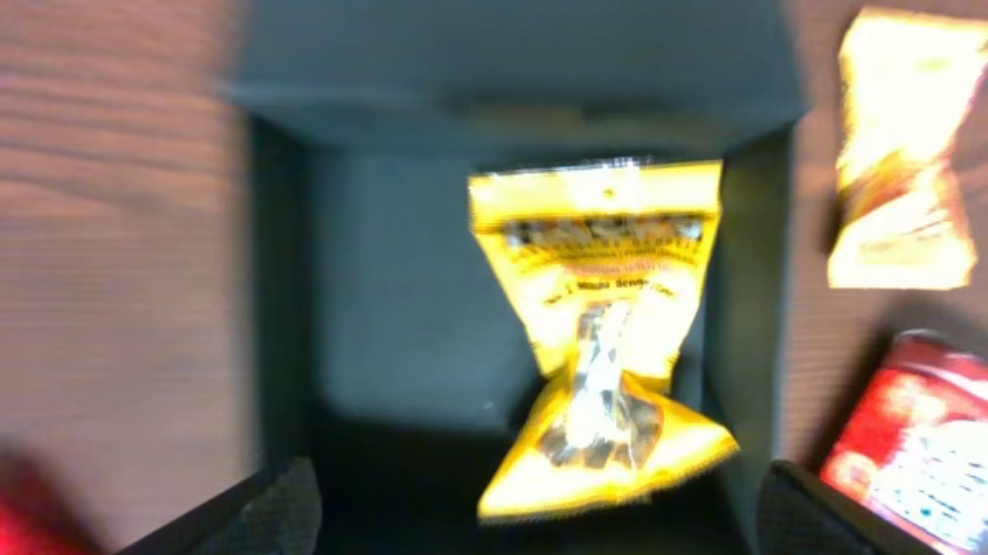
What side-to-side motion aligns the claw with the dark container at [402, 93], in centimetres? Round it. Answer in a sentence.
The side offset from the fingertips to the dark container at [402, 93] works out to 4 cm to the left.
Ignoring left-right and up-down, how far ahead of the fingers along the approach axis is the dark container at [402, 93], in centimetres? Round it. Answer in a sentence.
Ignoring sideways offset, the dark container at [402, 93] is ahead of the fingertips along the gripper's axis by 12 cm.
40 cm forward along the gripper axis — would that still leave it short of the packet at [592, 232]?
No
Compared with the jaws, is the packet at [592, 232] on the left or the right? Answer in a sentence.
Horizontally, the packet at [592, 232] is offset from the gripper to the right.
